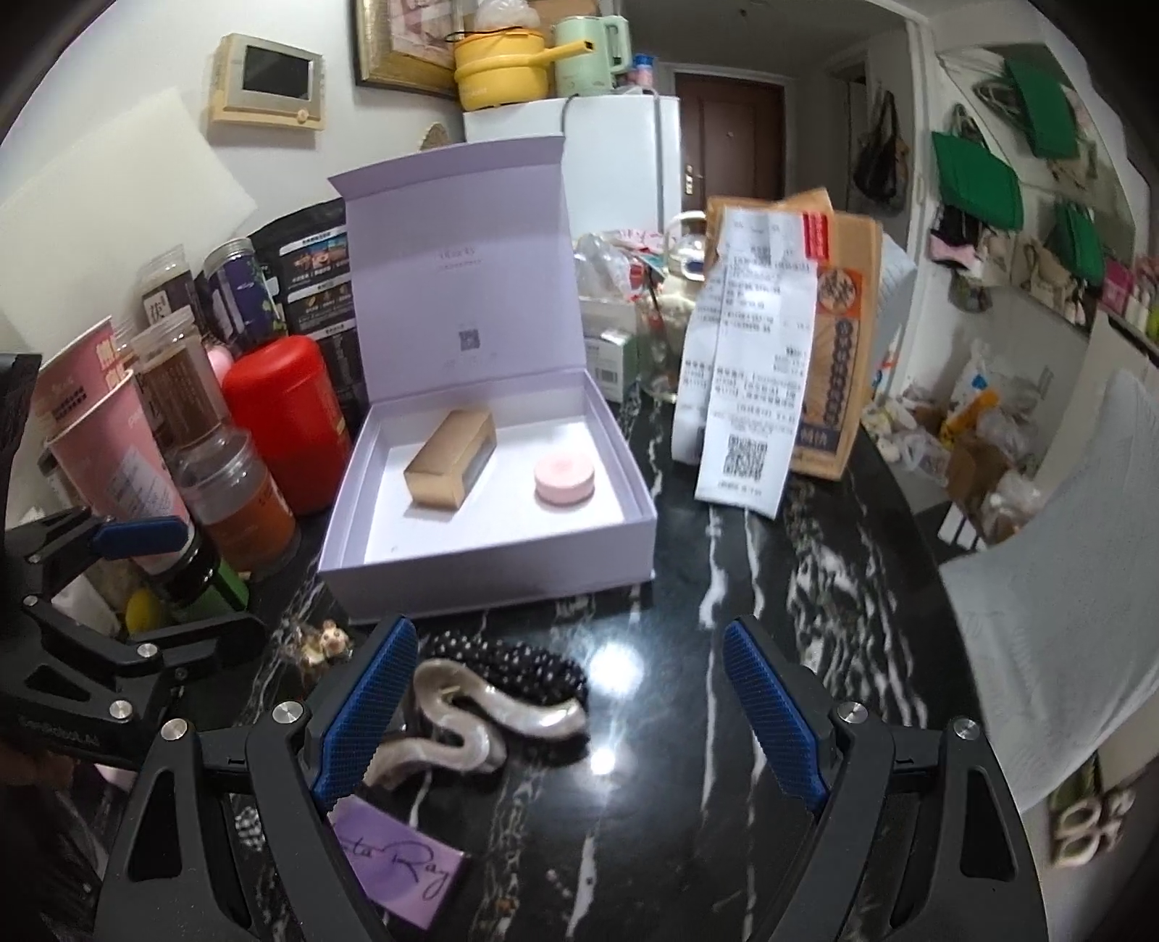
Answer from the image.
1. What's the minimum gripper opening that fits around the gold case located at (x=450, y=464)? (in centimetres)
I'd say 6 centimetres.
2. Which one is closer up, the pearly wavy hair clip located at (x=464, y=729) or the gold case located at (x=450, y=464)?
The pearly wavy hair clip, by the look of it.
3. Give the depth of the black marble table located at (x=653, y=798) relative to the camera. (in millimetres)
I'd say 191 millimetres.
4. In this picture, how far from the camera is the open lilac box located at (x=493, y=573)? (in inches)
The camera is 11 inches from the open lilac box located at (x=493, y=573).
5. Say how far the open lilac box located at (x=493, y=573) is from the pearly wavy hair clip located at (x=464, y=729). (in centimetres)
Approximately 10 centimetres.
